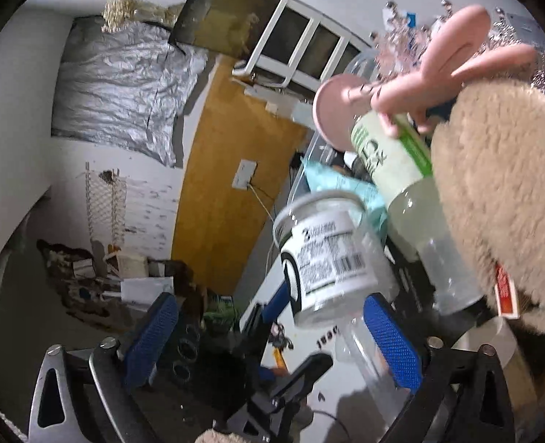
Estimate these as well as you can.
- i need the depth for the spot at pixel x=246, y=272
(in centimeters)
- 156.2cm
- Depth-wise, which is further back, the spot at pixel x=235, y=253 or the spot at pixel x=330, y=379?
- The spot at pixel x=235, y=253
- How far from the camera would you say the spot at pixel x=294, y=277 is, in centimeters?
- 15.1cm
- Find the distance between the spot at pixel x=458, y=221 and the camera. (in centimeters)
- 9.5cm
